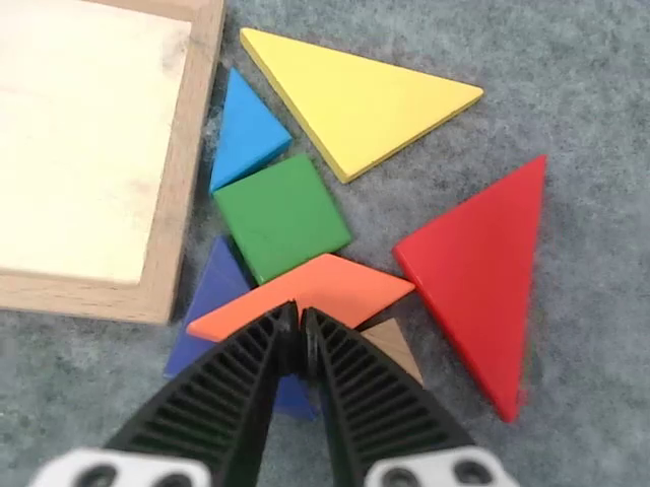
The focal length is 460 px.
yellow triangle pixel: (350,101)
distance from camera to the orange parallelogram near (325,289): 5.5 inches.
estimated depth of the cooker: Can't see any cooker.
green square pixel: (282,215)
pixel of the dark blue triangle: (215,298)
